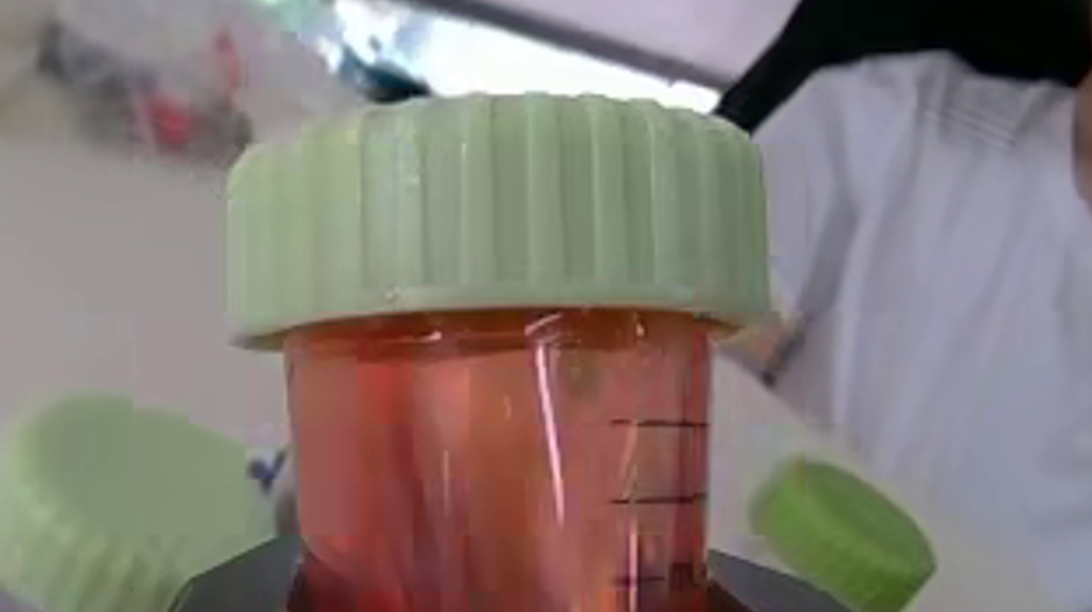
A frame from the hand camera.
Whats the length of the green cap at (516, 201)
Answer in m. Roughly is fine. Reply in plain English.

Physically, the green cap at (516, 201) is about 0.03 m in length.

What's the camera's distance to the green cap at (516, 201), in m? Roughly is fine. Reply in plain English.

The green cap at (516, 201) sits 0.08 m from the camera.

